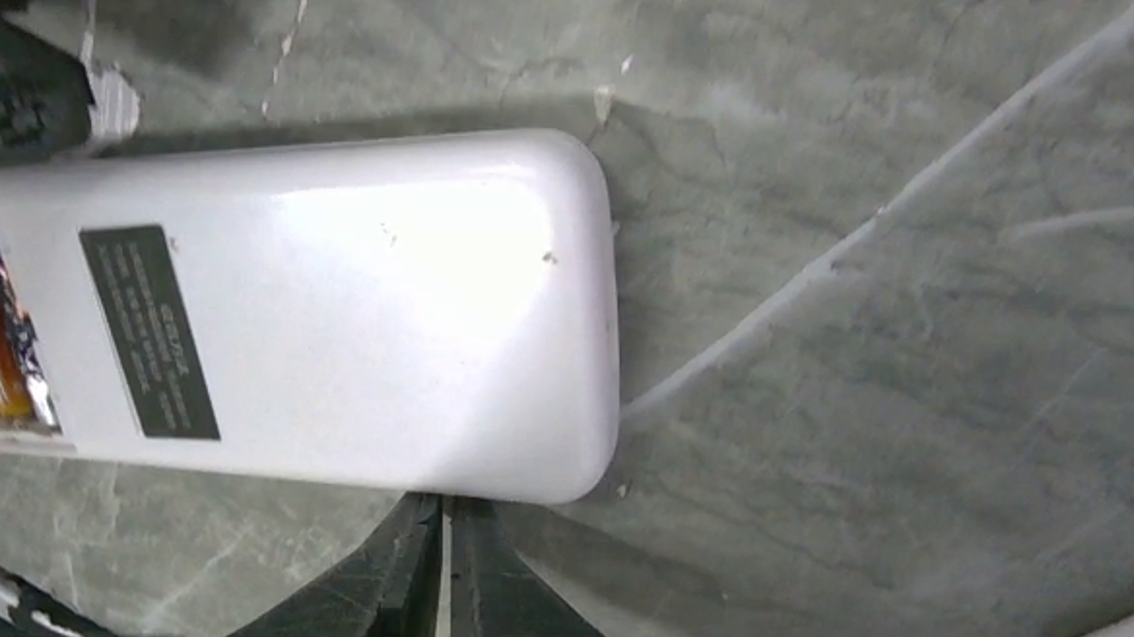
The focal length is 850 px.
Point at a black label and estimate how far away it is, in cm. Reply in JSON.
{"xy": [129, 259], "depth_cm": 13.2}
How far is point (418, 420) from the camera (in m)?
0.127
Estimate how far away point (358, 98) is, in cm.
12.7
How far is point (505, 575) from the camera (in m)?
0.099
